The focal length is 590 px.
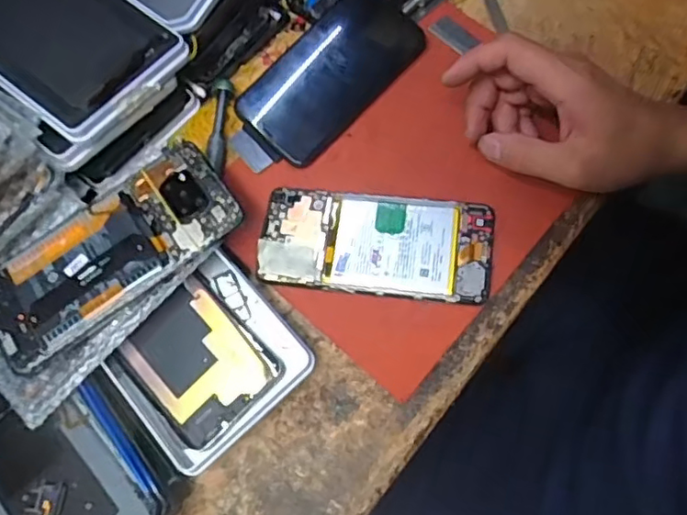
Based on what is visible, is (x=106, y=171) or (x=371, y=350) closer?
(x=371, y=350)

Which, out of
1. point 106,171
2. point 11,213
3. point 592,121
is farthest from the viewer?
point 106,171

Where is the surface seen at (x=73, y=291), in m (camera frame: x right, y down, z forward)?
(-0.163, 0.020, 0.370)

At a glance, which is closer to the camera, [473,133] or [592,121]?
[592,121]

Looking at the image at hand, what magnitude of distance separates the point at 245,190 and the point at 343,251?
0.275ft

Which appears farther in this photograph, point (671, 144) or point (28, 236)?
point (28, 236)

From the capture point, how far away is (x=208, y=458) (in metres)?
0.356

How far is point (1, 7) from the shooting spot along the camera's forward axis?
40.5cm

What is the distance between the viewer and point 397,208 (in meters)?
0.400

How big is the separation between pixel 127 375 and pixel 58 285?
0.069 metres

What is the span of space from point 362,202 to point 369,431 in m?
0.150

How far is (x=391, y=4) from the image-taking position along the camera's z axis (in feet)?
1.443

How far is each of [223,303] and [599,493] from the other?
0.978 ft

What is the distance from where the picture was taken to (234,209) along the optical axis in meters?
0.376

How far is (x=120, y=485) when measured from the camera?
348mm

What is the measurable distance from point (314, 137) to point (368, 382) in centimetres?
17.6

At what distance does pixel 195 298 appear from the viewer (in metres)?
0.389

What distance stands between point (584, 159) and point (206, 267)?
24.7 cm

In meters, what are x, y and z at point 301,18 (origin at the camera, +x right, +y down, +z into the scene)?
(-0.032, -0.187, 0.463)

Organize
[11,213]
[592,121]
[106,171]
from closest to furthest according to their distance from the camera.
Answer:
[592,121], [11,213], [106,171]

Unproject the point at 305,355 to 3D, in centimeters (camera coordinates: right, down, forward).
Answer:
(-2.3, 6.0, 36.4)

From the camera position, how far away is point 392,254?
0.392 metres

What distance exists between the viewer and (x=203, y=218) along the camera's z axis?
37.7cm
